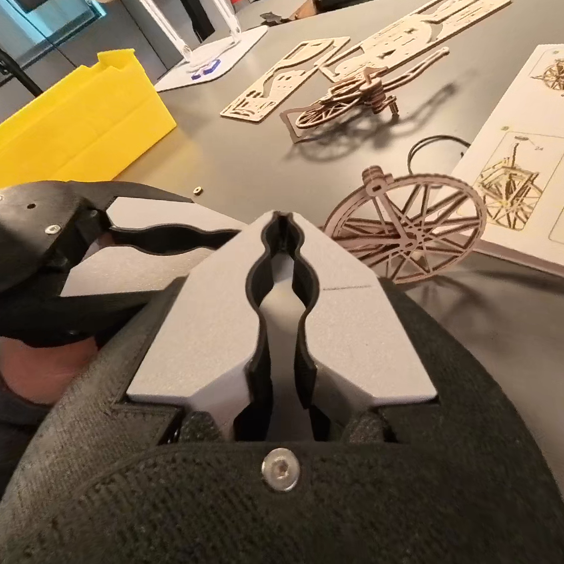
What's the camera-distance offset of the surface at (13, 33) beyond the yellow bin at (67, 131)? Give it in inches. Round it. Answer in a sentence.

The depth offset of the surface at (13, 33) relative to the yellow bin at (67, 131) is 62 inches.

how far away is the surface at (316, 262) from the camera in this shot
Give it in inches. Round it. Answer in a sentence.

From the lens, the surface at (316, 262) is about 4 inches away.

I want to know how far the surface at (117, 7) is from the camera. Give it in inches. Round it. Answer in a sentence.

The surface at (117, 7) has a depth from the camera of 88 inches.

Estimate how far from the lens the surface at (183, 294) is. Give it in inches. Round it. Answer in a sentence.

By my estimate, the surface at (183, 294) is 4 inches from the camera.

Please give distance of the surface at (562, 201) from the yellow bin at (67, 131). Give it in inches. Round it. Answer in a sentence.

A string stretched from the surface at (562, 201) to the yellow bin at (67, 131) would measure 18 inches.

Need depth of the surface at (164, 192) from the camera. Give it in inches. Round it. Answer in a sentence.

Relative to the camera, the surface at (164, 192) sits at a depth of 7 inches.

